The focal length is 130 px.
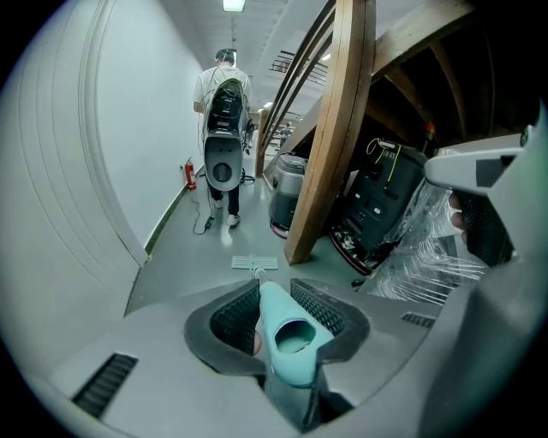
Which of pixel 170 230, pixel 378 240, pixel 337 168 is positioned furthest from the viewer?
pixel 170 230

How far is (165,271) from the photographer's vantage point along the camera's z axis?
0.914m

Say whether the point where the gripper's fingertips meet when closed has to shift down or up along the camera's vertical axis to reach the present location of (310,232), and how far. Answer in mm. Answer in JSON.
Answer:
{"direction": "down", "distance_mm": 56}

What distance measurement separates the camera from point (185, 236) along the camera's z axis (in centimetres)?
128.8

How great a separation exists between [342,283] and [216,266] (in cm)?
118.2

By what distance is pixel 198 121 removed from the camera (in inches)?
89.81

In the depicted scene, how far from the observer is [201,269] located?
40.18 inches

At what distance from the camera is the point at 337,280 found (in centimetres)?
108.7

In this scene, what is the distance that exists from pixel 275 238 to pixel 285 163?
810 millimetres

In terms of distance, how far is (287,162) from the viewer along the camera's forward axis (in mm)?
1118

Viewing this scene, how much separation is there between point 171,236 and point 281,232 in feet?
4.158

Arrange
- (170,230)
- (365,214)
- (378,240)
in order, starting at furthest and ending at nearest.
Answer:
(170,230) → (365,214) → (378,240)

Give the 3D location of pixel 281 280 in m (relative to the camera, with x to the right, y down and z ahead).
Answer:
(0.069, 0.544, 1.056)

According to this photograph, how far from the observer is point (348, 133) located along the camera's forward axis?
0.553m

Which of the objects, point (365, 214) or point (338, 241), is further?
point (338, 241)

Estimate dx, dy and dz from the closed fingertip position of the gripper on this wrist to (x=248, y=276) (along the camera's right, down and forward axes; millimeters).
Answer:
(-218, 454, 930)

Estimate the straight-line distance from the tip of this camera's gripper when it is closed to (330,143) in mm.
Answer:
691

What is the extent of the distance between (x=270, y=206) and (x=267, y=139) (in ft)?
4.644

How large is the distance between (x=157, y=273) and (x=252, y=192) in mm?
1902

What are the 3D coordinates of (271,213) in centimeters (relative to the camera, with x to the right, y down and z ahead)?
(-1.7, -4.9, 149.9)

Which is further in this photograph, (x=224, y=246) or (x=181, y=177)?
(x=181, y=177)

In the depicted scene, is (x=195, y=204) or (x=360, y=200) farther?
(x=195, y=204)

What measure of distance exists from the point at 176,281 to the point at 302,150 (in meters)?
1.815

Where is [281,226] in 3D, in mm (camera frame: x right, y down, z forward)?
(89, 98, 1449)

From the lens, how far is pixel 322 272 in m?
1.149

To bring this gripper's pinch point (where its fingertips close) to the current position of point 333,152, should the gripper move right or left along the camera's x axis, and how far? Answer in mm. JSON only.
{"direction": "right", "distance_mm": 308}

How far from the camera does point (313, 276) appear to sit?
1.106 meters
